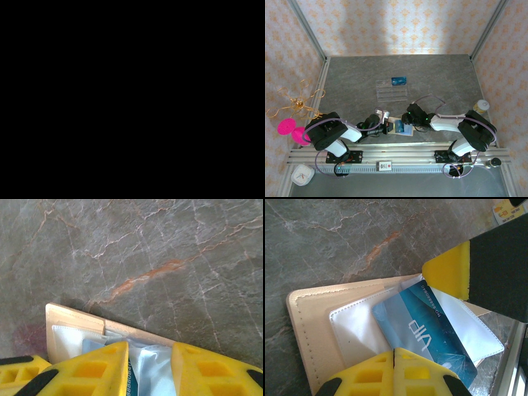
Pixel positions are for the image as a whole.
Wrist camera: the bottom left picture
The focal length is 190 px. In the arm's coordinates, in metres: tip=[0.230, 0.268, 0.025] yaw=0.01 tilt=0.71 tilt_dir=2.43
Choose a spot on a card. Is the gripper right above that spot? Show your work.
Card: at (132, 379)
Where the gripper would land: (159, 346)
Offset right in the image ≈ -0.013 m
Offset up in the image ≈ -0.019 m
Image right, in the arm's axes = (cos(yaw), sin(yaw)) = (cos(0.01), sin(0.01)) = (1.000, 0.010)
Image up, in the arm's axes = (-sin(yaw), cos(yaw)) = (-0.010, 1.000)
Move = offset right × image right + offset up × image up = -0.013 × (1.000, 0.010) + (-0.019) × (-0.010, 1.000) = (-0.013, -0.019) m
New position = tip + move = (0.230, 0.268) + (-0.013, -0.019) = (0.217, 0.249) m
Distance to move = √((-0.013)² + (-0.019)²) = 0.023 m
Lined up (within 0.02 m)? 0.023 ≥ 0.02, so no
